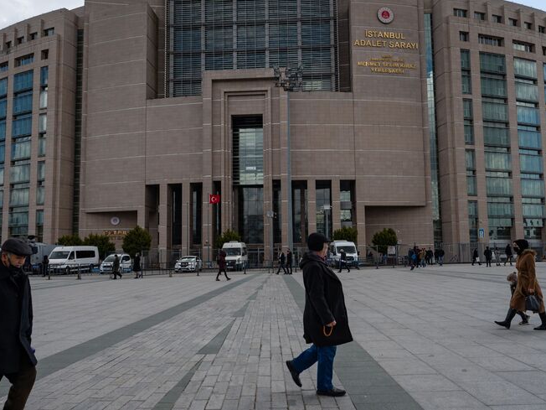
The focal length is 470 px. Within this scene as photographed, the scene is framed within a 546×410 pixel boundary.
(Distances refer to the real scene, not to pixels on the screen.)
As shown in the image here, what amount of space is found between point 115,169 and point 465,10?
51182mm

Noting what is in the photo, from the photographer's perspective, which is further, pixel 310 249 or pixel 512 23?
pixel 512 23

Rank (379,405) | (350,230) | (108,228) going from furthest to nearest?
(108,228) → (350,230) → (379,405)

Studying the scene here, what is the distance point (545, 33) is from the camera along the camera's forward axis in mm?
66086

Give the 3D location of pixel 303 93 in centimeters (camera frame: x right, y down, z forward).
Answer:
(388, -1411, 5977)

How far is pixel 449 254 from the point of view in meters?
52.6

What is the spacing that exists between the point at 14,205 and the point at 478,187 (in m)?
62.6

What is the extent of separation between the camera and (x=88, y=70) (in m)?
64.6

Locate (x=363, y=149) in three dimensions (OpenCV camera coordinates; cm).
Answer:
(1122, -689, 5868)

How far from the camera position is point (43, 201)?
63.7 metres

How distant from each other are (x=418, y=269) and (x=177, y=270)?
1992cm

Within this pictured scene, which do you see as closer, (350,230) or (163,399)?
(163,399)

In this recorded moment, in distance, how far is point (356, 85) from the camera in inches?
2322

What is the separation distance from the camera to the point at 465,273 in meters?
26.3

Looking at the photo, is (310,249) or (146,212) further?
(146,212)

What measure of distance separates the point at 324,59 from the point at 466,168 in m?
23.9

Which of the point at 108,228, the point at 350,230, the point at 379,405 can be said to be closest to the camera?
the point at 379,405

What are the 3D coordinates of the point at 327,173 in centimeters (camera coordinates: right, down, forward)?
(674, -396, 5873)

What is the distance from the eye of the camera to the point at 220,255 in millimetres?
25146

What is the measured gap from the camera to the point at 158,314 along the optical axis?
11.3 metres

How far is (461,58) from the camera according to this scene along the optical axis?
201 feet

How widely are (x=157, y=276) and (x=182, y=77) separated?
39160 millimetres

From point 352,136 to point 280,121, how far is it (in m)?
9.21
